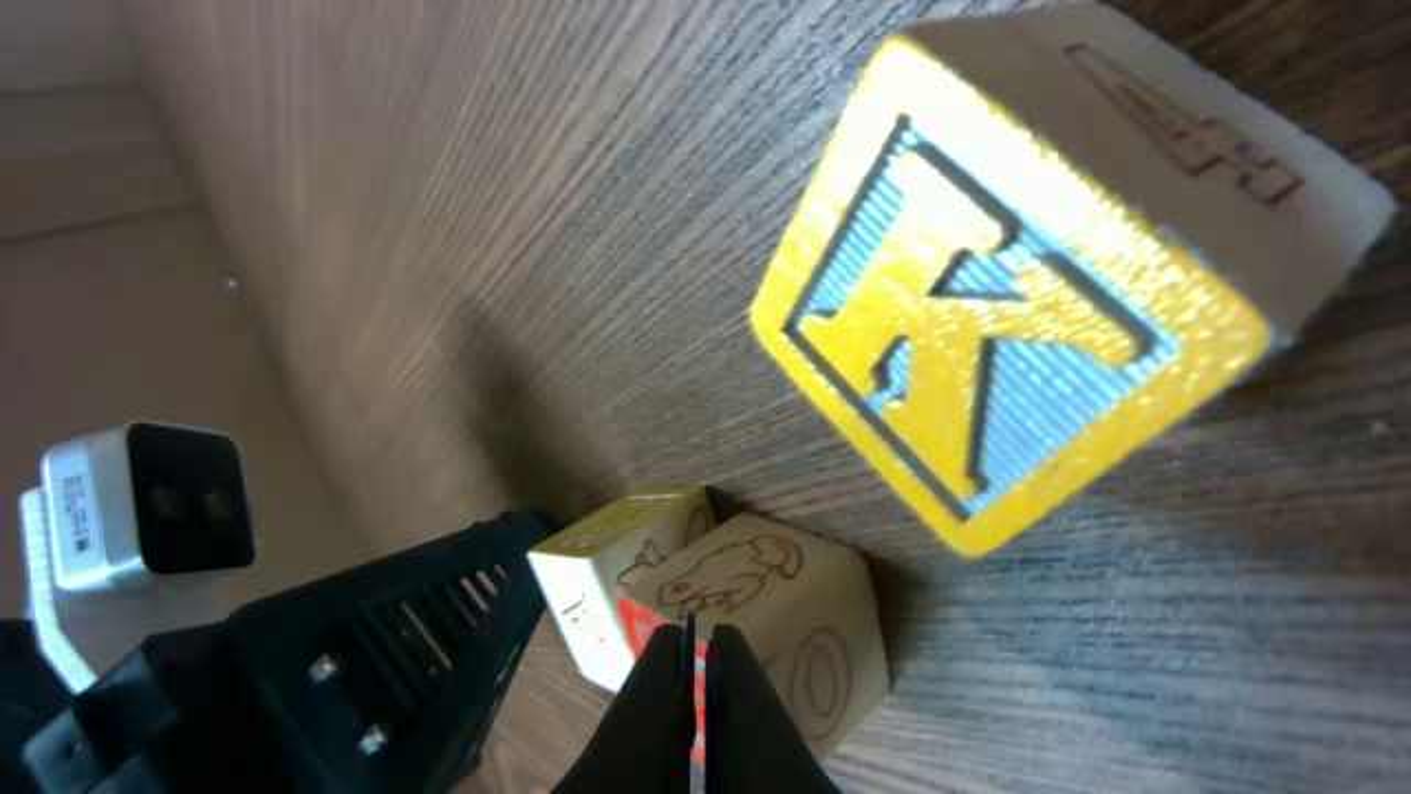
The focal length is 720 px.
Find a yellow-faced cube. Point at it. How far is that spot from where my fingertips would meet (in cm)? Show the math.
Where the fingertips would meet: at (697, 657), depth ≈ 9.5 cm
Yellow-faced cube: at (1074, 230), depth ≈ 4.2 cm
Ahead = object depth − fingertip depth = 4.2 − 9.5 = -5.3 cm
Right of the fingertips ≈ 2.3 cm
Down from the fingertips ≈ -4.5 cm
Total distance = √(ahead² + right² + down²) = √((-5.3)² + 2.3² + (-4.5)²) = 7.3 cm
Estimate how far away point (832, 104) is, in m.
0.087
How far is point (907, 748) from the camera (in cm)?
12.5
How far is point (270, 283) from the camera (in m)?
0.450
